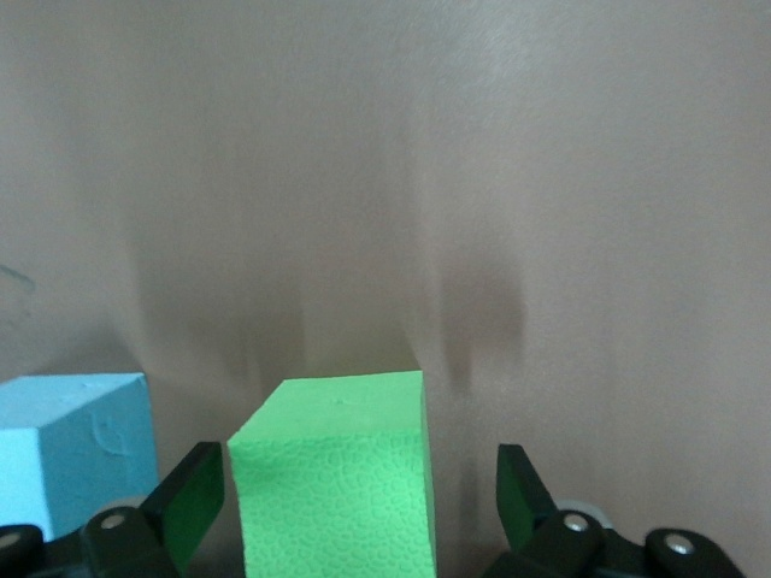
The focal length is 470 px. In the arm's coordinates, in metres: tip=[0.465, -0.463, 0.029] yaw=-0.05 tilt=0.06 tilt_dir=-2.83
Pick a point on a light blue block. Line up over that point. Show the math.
Light blue block: pixel (76, 432)
Where the gripper would land: (360, 470)
Gap right in the picture ~ -0.099 m
Gap up in the picture ~ 0.015 m
Picture right, in the arm's axes = (cos(yaw), sin(yaw)) = (cos(-0.05), sin(-0.05)) = (0.999, -0.050)
Picture up, in the arm's axes = (-sin(yaw), cos(yaw)) = (0.050, 0.999)
Move = gap right * picture right + gap up * picture up = -0.099 * (0.999, -0.050) + 0.015 * (0.050, 0.999) = (-0.098, 0.020) m
New position = tip + move = (0.465, -0.463) + (-0.098, 0.020) = (0.367, -0.443) m
Length of the move = sqrt((-0.098)**2 + 0.020**2) = 0.100 m
Lined up already (within 0.02 m)? 0.100 >= 0.02, so no
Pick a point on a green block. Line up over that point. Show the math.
Green block: pixel (330, 458)
Where the gripper would land: (360, 470)
Gap right in the picture ~ -0.004 m
Gap up in the picture ~ 0.021 m
Picture right, in the arm's axes = (cos(yaw), sin(yaw)) = (cos(-0.05), sin(-0.05)) = (0.999, -0.050)
Picture up, in the arm's axes = (-sin(yaw), cos(yaw)) = (0.050, 0.999)
Move = gap right * picture right + gap up * picture up = -0.004 * (0.999, -0.050) + 0.021 * (0.050, 0.999) = (-0.003, 0.021) m
New position = tip + move = (0.465, -0.463) + (-0.003, 0.021) = (0.462, -0.442) m
Length of the move = sqrt((-0.003)**2 + 0.021**2) = 0.021 m
Lined up already (within 0.02 m)? 0.021 >= 0.02, so no
